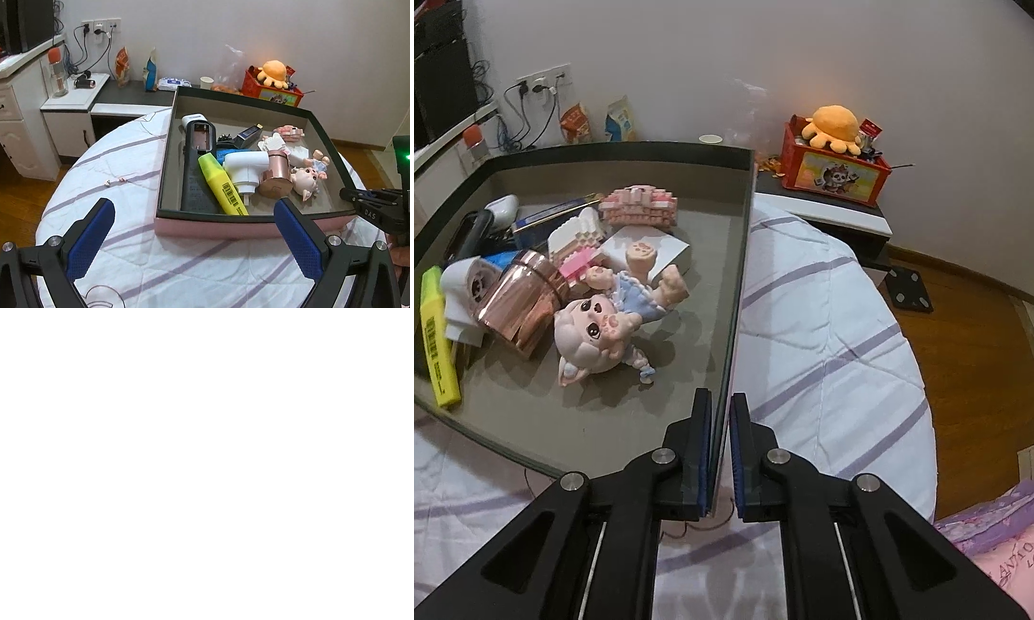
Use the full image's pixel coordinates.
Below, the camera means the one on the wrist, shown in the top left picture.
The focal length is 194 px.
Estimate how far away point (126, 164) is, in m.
0.26
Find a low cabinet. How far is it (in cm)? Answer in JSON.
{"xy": [77, 100], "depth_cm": 82.7}
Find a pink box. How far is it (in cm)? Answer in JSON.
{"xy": [216, 228], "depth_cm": 18.1}
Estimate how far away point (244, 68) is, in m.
1.10
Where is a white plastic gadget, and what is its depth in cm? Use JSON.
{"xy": [246, 165], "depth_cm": 22.9}
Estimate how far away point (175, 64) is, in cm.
107.2
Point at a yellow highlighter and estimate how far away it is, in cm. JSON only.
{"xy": [222, 185], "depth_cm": 21.3}
